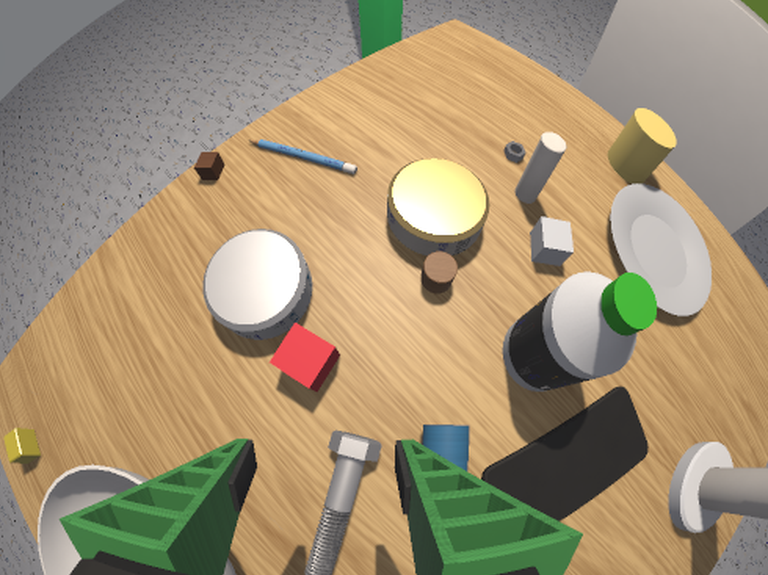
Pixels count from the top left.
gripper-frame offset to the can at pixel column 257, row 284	Left by 6.1 cm, up by 3.3 cm and forward by 16.3 cm
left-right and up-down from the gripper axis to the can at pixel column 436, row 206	Right by 7.6 cm and up by 9.2 cm
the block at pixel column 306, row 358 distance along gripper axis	13.5 cm
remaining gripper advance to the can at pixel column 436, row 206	18.5 cm
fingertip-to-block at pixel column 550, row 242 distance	25.2 cm
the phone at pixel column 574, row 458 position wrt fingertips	Right by 18.1 cm, down by 9.4 cm and forward by 10.3 cm
